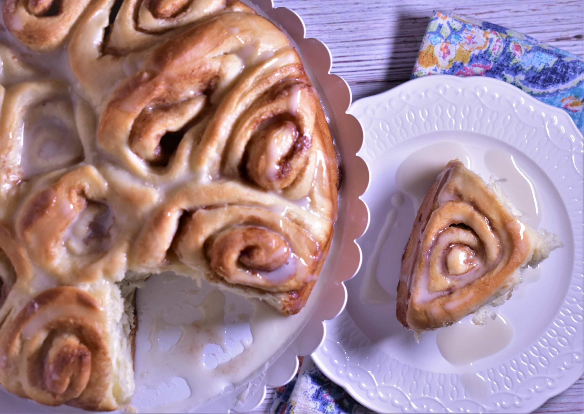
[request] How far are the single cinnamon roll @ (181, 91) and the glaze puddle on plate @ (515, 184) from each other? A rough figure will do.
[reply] ~24 centimetres
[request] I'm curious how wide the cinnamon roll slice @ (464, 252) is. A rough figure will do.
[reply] ~7 centimetres
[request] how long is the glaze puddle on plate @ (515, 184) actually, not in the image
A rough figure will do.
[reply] ~6 centimetres
